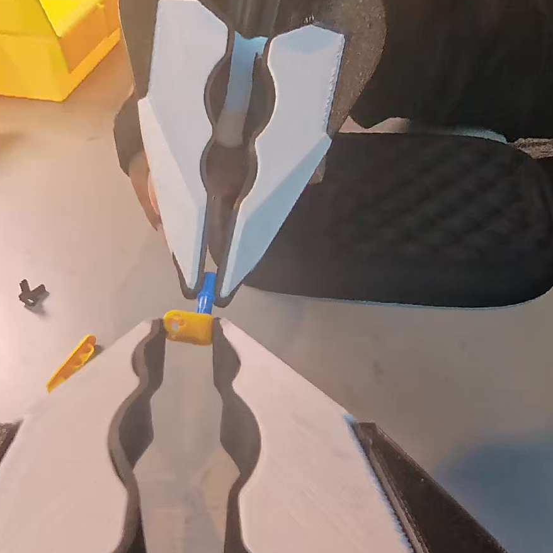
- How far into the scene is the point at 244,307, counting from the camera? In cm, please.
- ~26.9 cm
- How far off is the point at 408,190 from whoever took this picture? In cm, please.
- ~30.7 cm
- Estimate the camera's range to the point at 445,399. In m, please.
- ~0.233 m
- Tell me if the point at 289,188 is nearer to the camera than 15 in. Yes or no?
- yes
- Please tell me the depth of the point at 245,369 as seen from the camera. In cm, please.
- ~11.0 cm
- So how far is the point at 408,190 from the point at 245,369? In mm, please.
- ~220 mm
